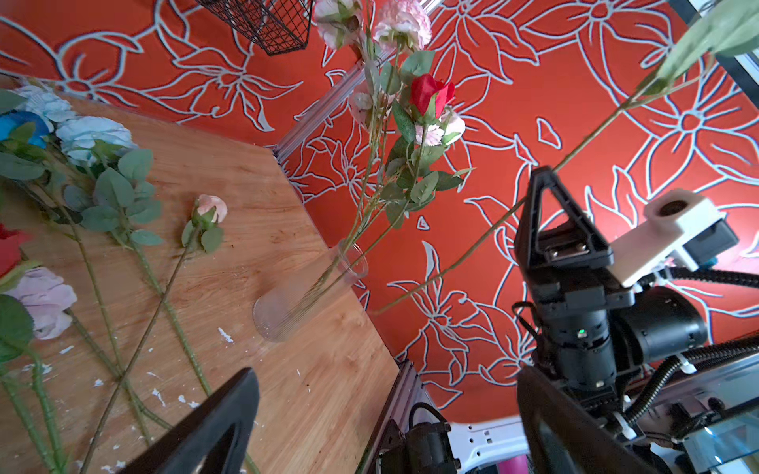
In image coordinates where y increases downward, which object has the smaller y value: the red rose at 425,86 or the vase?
the red rose
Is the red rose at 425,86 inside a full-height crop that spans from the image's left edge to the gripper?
no
